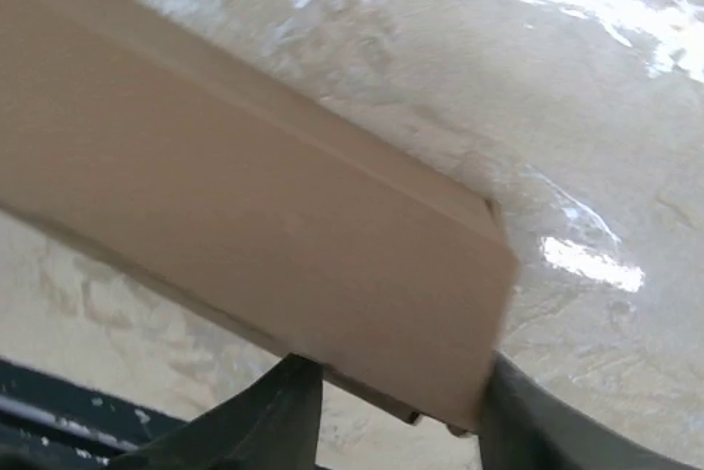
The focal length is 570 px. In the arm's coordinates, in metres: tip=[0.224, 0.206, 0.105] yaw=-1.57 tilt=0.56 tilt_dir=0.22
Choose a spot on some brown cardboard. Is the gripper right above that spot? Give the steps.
Brown cardboard: at (77, 109)
Where the gripper would land: (396, 355)
Offset right in the image ≈ -0.069 m
Offset up in the image ≈ 0.062 m
Image right, in the arm's axes = (cos(yaw), sin(yaw)) = (cos(-1.57), sin(-1.57)) = (0.001, -1.000)
Image up, in the arm's axes = (-sin(yaw), cos(yaw)) = (1.000, 0.001)
Move = offset right * image right + offset up * image up = -0.069 * (0.001, -1.000) + 0.062 * (1.000, 0.001) = (0.062, 0.069) m
New position = tip + move = (0.224, 0.206) + (0.062, 0.069) = (0.286, 0.275) m
Length of the move = sqrt(0.062^2 + 0.069^2) = 0.093 m
Lined up (within 0.02 m)? 0.093 >= 0.02, so no
